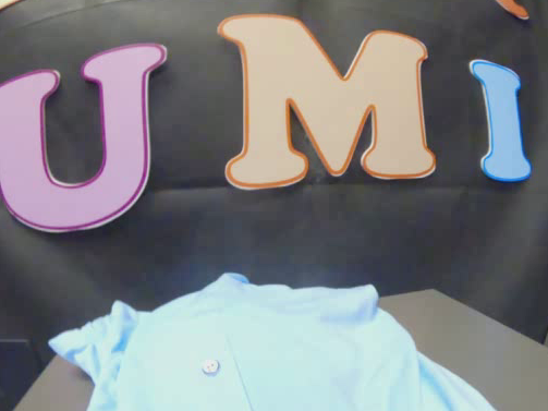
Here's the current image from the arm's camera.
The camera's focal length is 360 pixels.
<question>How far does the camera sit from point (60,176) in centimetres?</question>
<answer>about 44.3 cm</answer>
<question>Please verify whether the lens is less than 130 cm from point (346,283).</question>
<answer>yes</answer>
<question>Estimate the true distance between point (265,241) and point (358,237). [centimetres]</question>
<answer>about 14.4 cm</answer>
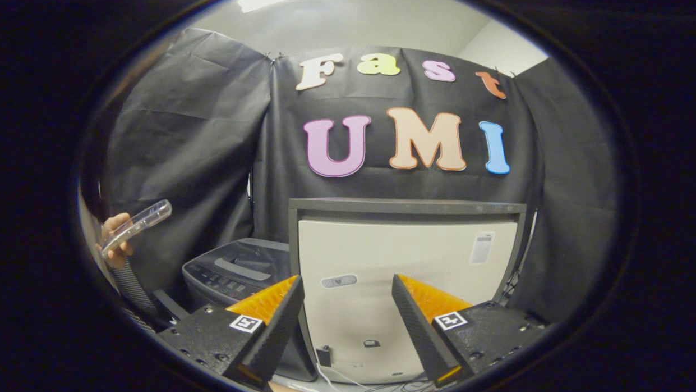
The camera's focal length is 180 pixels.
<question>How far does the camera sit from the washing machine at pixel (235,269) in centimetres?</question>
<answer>about 38.8 cm</answer>
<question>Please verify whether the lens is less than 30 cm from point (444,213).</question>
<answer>yes</answer>
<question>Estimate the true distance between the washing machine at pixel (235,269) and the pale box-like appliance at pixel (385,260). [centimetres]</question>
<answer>about 41.0 cm</answer>
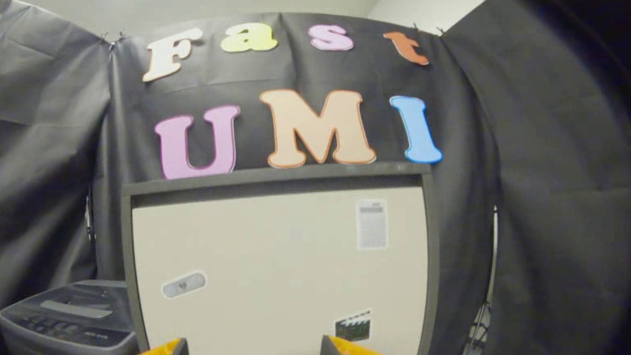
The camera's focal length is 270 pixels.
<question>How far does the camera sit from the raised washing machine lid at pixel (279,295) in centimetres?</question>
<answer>about 23.7 cm</answer>
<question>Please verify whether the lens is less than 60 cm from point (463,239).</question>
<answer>no</answer>
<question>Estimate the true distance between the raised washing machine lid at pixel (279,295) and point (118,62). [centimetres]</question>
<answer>about 123.5 cm</answer>
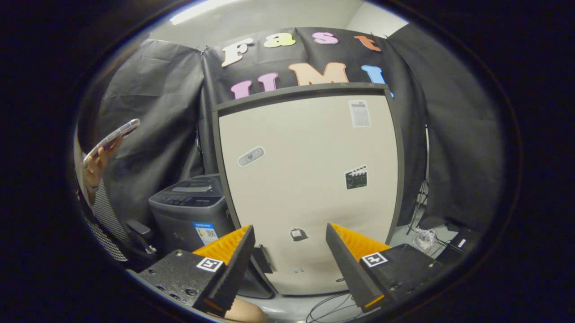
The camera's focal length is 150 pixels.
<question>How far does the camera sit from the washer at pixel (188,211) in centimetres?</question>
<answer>about 30.2 cm</answer>
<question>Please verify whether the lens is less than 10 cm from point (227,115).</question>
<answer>no</answer>
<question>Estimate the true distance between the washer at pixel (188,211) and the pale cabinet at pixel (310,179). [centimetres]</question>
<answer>about 32.2 cm</answer>
